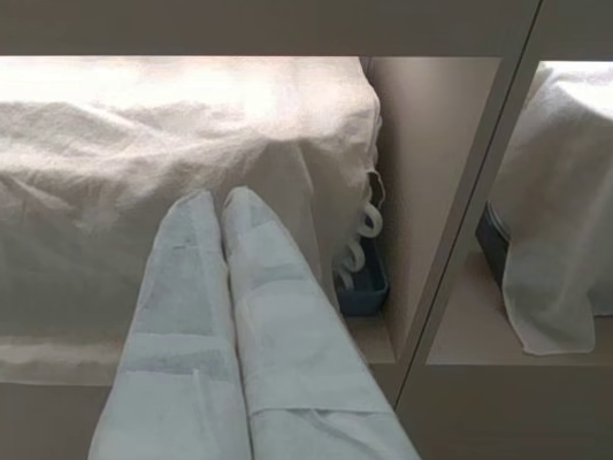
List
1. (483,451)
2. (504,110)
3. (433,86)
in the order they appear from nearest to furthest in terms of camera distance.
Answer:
(504,110)
(433,86)
(483,451)

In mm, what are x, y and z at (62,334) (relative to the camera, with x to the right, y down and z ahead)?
(-284, 122, 836)

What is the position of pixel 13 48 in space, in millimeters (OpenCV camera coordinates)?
(-227, -142, 553)

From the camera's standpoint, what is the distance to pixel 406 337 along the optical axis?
34.37 inches

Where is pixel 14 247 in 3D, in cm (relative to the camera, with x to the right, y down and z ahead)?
(-32.9, 2.0, 80.0)

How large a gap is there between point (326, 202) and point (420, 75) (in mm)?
164

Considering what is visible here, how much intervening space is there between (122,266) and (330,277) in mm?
238

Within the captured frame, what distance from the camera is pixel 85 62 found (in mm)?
879

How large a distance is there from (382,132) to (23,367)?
50.9 centimetres

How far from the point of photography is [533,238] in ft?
3.201

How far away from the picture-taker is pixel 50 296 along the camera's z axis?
82.6cm

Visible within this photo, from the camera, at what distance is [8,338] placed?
0.822 m

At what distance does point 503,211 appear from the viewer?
996mm

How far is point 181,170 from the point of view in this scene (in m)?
0.808

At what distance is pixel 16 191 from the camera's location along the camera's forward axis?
2.571ft

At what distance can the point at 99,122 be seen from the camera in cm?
82.7

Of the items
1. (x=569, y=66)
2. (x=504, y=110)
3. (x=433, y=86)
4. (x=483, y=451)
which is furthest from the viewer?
(x=483, y=451)

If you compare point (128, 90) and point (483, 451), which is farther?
point (483, 451)

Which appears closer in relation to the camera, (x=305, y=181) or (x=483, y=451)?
(x=305, y=181)

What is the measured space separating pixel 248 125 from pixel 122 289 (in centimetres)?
23.2

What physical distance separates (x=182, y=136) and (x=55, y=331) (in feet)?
0.888

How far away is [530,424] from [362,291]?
296 mm
